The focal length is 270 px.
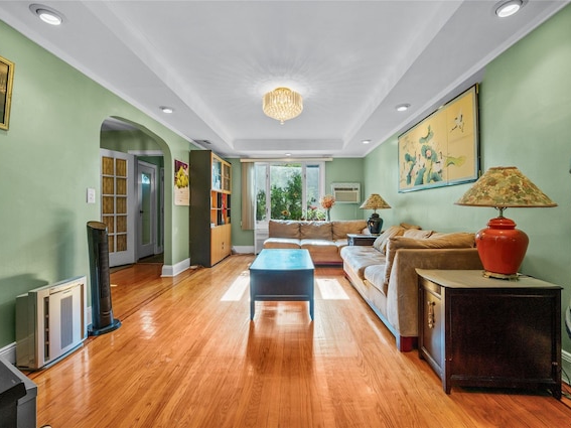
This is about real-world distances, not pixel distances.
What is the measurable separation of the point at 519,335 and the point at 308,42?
2669 mm

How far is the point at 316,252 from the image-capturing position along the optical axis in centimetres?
519

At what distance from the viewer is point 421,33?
7.30 feet

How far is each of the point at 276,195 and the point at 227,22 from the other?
503cm

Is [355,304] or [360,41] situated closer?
[360,41]

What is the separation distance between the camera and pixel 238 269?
506 cm

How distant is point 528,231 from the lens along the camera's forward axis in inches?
78.7

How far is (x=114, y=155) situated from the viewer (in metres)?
4.96

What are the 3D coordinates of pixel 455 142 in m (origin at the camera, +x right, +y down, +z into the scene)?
(1.79, -0.75, 2.86)

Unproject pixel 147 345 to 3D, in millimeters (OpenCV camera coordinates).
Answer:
(-1124, 1076, 2210)

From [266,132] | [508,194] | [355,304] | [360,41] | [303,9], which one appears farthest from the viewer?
[266,132]

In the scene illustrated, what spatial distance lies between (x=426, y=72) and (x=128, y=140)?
5.21 m

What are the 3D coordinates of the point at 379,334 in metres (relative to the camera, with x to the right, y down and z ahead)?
(0.83, 1.07, 2.41)

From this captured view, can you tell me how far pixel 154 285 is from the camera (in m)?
3.95

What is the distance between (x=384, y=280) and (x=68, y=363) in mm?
2538

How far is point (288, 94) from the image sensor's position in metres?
3.20

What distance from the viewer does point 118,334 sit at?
95.1 inches

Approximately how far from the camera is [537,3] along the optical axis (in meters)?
1.73

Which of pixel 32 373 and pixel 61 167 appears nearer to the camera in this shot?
pixel 32 373

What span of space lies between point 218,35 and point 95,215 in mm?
2102

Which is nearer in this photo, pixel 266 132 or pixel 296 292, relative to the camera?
pixel 296 292

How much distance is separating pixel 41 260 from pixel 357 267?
3022 millimetres

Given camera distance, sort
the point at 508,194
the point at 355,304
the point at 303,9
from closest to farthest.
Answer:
the point at 508,194
the point at 303,9
the point at 355,304
